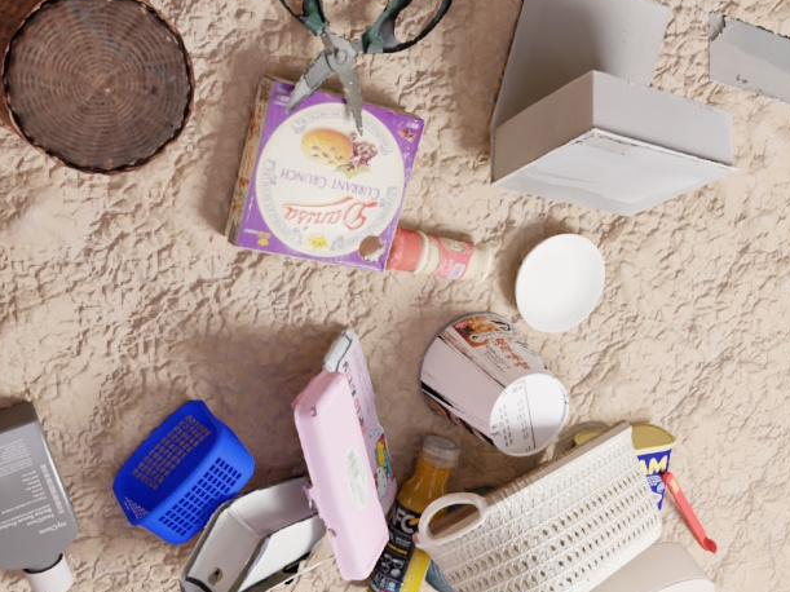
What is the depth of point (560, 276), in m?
1.193
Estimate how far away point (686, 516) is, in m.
1.388
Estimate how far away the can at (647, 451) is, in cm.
133.1
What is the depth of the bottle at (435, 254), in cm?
112.2
